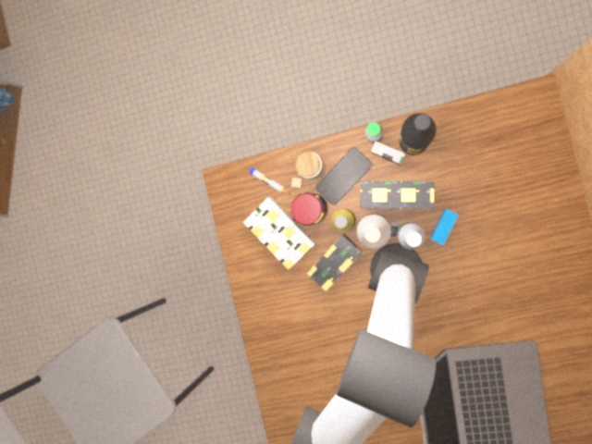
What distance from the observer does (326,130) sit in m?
2.191

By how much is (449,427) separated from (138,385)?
115.0cm

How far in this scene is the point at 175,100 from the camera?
2.304 m

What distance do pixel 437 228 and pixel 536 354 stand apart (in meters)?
0.397

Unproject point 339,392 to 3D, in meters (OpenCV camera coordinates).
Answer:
(0.061, 0.237, 0.707)

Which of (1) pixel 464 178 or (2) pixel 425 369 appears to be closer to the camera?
(2) pixel 425 369

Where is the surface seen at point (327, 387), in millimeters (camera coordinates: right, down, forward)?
(86, 446, 1376)

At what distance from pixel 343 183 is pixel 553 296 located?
59.5 centimetres

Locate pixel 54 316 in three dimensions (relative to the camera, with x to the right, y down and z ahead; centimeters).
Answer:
(-116.1, 45.5, 244.5)

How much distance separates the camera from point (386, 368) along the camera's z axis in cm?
68.9

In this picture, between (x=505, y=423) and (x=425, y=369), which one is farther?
(x=505, y=423)

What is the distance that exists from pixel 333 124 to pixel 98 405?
145.5cm

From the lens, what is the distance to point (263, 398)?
1408 millimetres

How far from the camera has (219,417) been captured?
2.318m

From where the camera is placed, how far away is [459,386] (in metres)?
1.304

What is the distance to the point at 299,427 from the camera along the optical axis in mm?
860

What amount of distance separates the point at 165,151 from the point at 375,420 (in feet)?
6.023

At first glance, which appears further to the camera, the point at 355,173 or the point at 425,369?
the point at 355,173

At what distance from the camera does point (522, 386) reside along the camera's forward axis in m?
1.279

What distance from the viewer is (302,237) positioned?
1309 millimetres

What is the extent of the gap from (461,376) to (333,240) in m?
0.476
